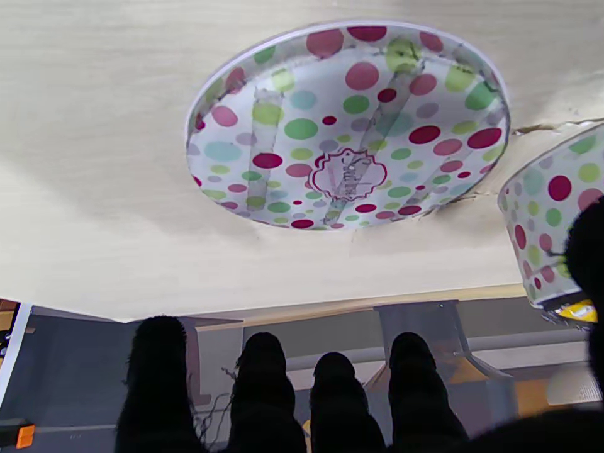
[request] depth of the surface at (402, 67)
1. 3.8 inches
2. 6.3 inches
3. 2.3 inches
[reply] 1
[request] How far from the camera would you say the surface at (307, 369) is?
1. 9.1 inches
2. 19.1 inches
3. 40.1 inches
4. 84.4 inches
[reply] 2
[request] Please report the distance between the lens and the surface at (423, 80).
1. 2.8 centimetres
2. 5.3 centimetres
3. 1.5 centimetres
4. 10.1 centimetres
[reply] 4
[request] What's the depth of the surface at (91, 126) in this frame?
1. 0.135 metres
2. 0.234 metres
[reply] 1
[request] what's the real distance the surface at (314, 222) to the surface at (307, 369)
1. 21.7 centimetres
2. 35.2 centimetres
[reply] 2
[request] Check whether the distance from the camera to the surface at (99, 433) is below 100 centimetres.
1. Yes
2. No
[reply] 1
